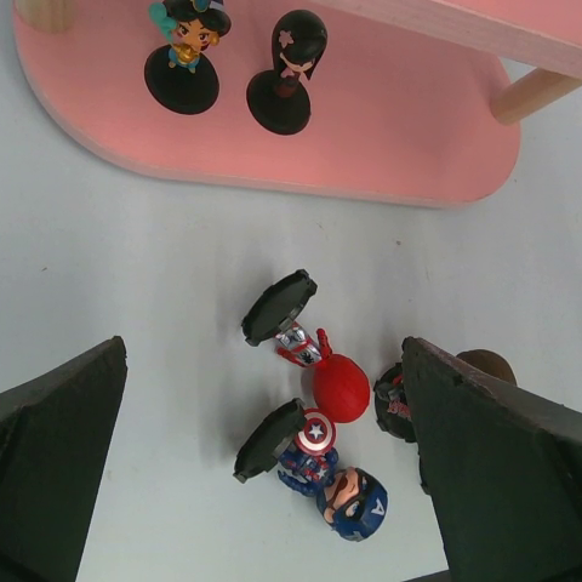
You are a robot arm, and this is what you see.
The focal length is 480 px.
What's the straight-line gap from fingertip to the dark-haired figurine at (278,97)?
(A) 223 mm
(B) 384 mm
(A) 223 mm
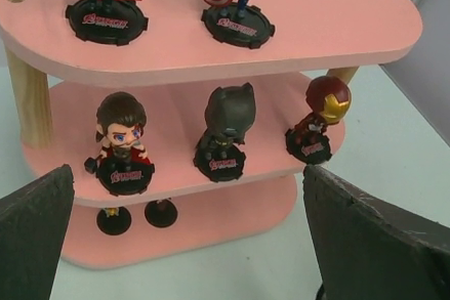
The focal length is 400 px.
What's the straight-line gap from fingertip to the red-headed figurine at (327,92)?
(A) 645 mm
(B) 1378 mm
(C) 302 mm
(C) 302 mm
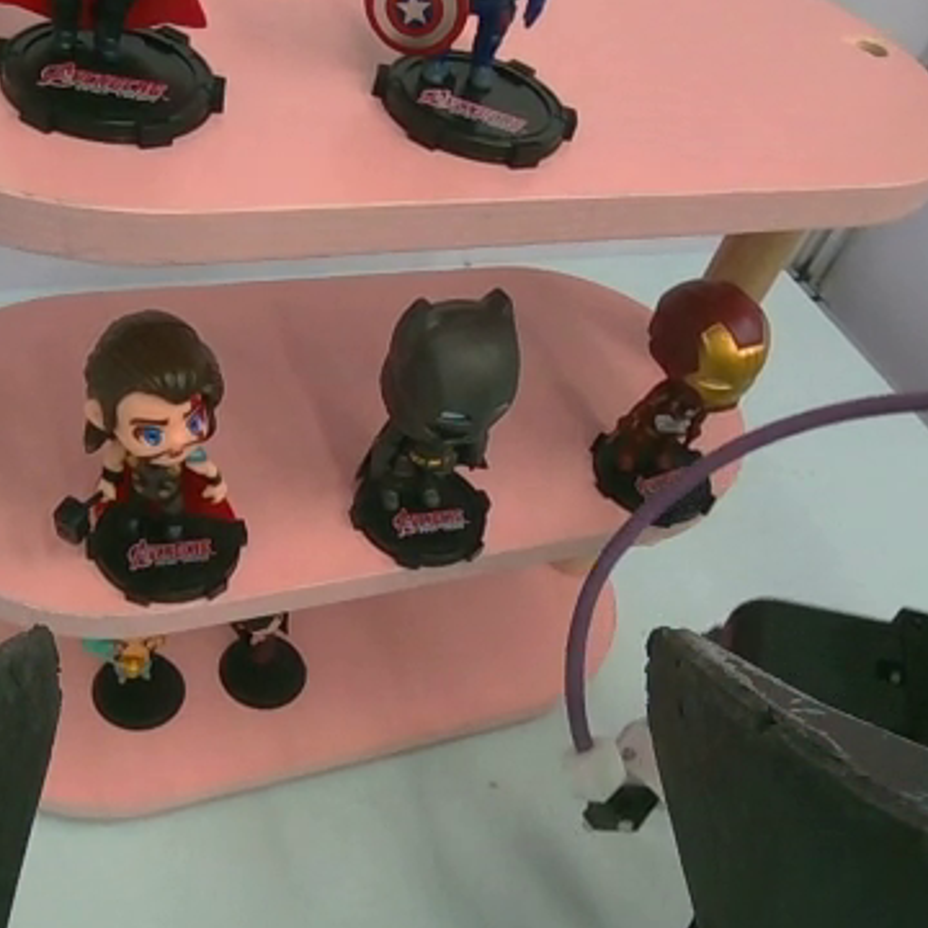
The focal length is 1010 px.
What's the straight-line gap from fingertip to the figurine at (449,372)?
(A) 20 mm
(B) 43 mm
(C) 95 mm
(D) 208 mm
(D) 208 mm
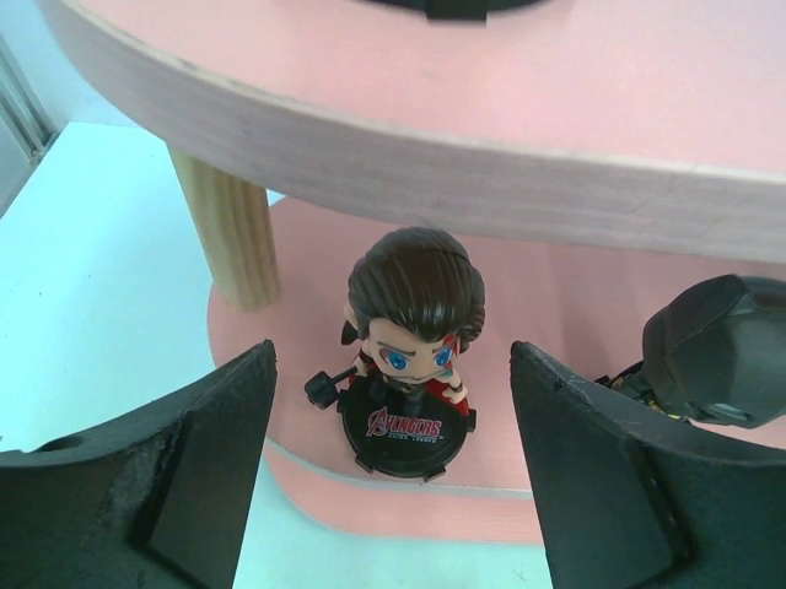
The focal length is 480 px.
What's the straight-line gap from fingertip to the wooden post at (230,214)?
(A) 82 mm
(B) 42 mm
(A) 82 mm
